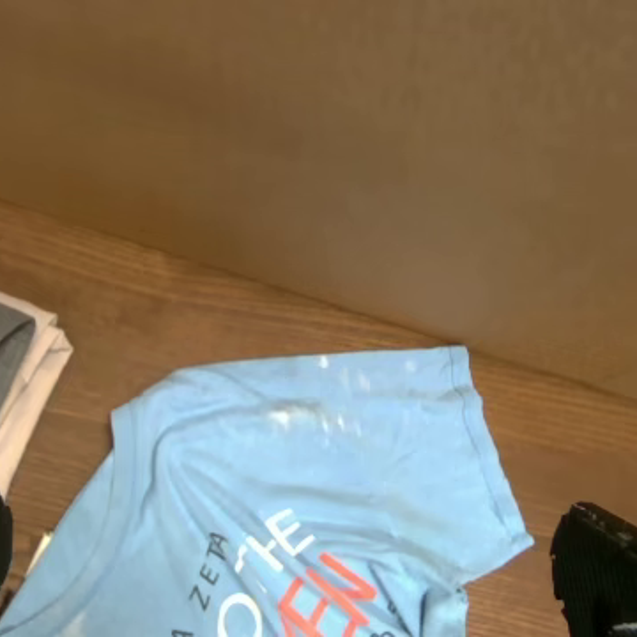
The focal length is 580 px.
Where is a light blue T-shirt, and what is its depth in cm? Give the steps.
Location: (294, 510)
Edges: (82, 491), (510, 491)
Apparent span = 510 - 82 = 428 px
Physical span ≈ 35.5 cm
Distance from the camera = focal length × physical span / apparent span = 580 × 35.5 / 428 = 48.1 cm
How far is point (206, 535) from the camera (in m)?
0.422
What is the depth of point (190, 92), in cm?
34.5
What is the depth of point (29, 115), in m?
0.393
